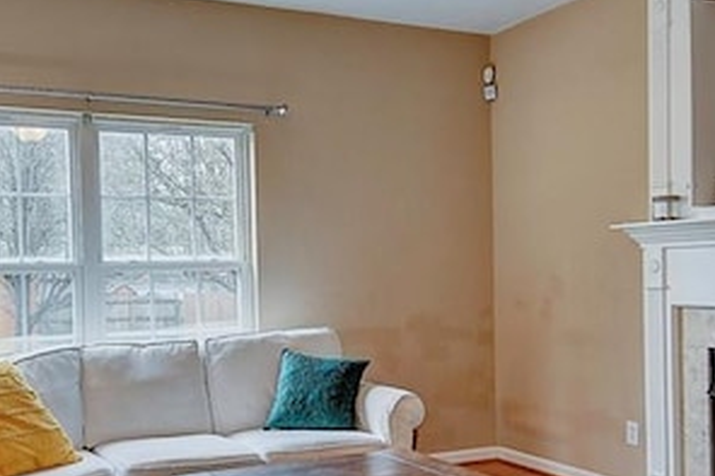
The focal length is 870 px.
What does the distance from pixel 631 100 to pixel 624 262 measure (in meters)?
0.82

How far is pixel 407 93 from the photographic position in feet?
17.3

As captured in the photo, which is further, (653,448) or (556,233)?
(556,233)

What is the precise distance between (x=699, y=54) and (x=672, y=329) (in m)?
1.28

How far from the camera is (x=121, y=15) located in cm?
447

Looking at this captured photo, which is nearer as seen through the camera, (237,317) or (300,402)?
(300,402)

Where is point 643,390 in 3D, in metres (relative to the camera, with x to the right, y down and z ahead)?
(1.44, 0.77, 4.40)

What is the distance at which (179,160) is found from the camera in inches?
183

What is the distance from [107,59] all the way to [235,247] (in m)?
1.17

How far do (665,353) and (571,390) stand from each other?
83 centimetres

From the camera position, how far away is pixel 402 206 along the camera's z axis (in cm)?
521

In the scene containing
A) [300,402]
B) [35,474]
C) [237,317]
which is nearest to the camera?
[35,474]

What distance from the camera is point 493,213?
5.50m

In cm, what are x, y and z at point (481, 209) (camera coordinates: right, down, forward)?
(78, -18, 549)

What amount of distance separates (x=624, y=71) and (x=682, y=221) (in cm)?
95

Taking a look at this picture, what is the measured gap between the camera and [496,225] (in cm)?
549

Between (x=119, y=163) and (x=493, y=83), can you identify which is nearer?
(x=119, y=163)

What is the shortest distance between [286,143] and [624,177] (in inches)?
71.1

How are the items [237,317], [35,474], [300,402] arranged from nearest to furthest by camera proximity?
[35,474] < [300,402] < [237,317]

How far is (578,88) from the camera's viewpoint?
484 cm

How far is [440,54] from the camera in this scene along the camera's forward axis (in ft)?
17.7

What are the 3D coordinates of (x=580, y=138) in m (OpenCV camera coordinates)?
(1.22, -0.54, 4.83)

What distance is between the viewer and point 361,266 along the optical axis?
5.05m
